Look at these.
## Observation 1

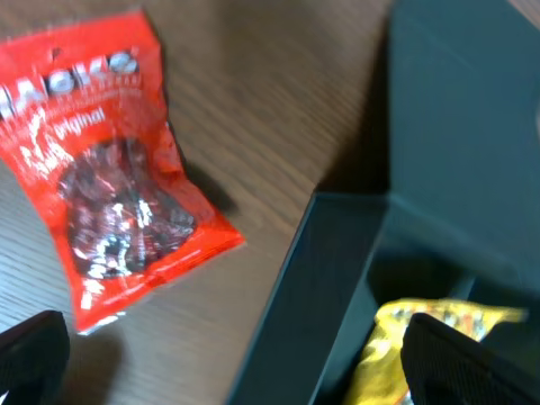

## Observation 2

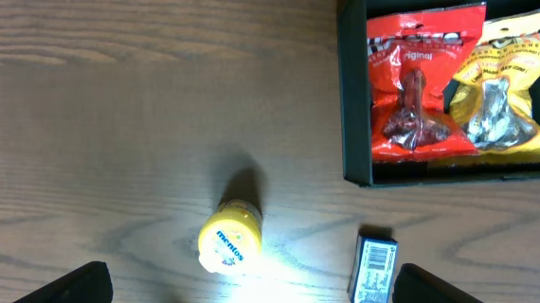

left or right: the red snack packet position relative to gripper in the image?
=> right
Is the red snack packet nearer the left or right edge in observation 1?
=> left
